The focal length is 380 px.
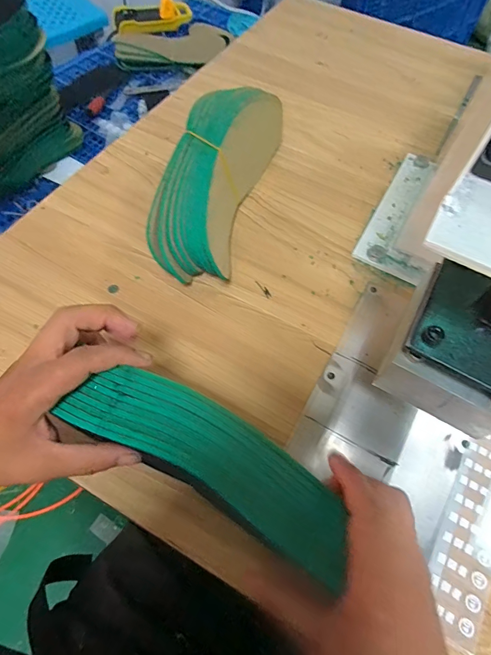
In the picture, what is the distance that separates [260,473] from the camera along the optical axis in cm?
24.7

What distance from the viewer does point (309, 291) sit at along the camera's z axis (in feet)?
1.33

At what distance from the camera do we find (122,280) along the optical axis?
15.90 inches

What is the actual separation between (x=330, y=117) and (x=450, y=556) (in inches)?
21.32

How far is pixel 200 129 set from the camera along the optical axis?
40.5 cm

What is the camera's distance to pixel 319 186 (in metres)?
0.49

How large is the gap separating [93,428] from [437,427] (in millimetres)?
284

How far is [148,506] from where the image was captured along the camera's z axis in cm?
29.9

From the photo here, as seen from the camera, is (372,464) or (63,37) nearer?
(372,464)

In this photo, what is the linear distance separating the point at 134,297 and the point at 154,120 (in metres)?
0.28

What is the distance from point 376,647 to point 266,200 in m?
0.42

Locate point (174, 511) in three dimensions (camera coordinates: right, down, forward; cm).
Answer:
(-5.5, 14.1, 29.6)

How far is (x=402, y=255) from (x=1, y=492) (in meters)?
1.14

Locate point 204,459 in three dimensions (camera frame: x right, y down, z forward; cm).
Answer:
(-2.6, 8.5, 24.6)

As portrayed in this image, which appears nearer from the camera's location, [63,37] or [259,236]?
[259,236]

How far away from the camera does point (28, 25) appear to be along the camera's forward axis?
595 millimetres

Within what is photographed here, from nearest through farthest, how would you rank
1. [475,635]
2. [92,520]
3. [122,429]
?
1. [122,429]
2. [475,635]
3. [92,520]

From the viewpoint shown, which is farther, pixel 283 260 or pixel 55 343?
pixel 283 260

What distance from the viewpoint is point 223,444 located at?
0.819ft

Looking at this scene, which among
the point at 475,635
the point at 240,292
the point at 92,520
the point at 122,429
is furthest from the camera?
the point at 92,520

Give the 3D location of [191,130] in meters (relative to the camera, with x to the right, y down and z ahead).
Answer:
(-0.057, -0.206, 0.403)

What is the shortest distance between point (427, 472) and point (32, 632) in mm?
486

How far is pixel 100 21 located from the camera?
4.047ft
